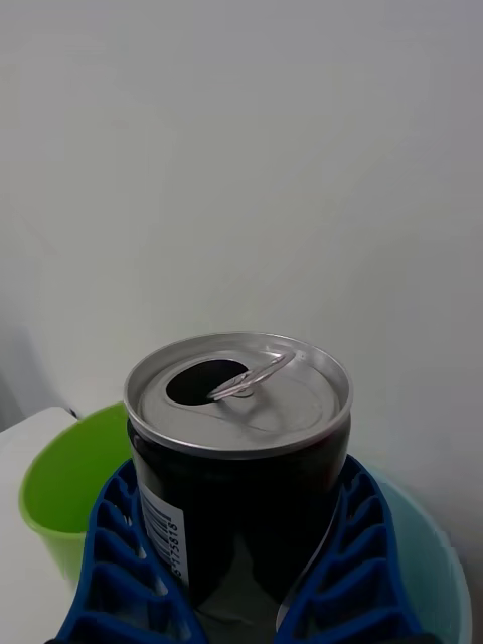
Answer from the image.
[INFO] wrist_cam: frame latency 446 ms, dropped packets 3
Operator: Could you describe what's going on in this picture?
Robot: Blue ribbed gripper fingers are holding an opened dark drink can with a silver top. Behind it are a bright green container and a pale blue one, set against a plain whitish wall.
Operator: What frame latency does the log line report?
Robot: 446 ms
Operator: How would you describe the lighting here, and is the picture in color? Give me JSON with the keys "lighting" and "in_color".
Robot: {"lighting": "soft and somewhat dim", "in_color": true}
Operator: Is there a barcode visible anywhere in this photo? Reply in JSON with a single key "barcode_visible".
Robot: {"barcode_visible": true}
Operator: Where along the depth axis is the spot at pixel [425, 428], counting from the camera (centimetres)? Answer in JSON.
Robot: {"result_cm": 24.8}
Operator: Estimate the camera's range to the spot at pixel [349, 45]. (in centimetres) Answer in JSON.
Robot: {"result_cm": 19.1}
